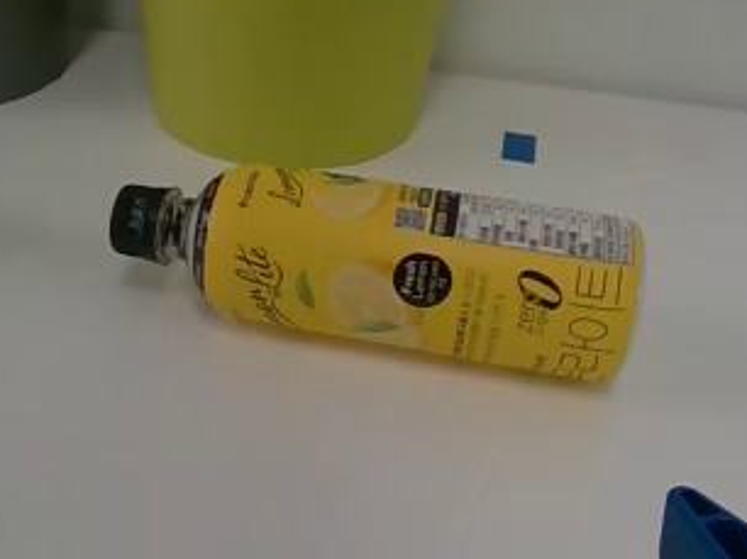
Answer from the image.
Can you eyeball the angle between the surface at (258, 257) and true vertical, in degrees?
22
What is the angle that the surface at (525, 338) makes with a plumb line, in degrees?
5
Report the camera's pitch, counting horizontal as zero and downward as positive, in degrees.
34
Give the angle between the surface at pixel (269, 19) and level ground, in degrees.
86
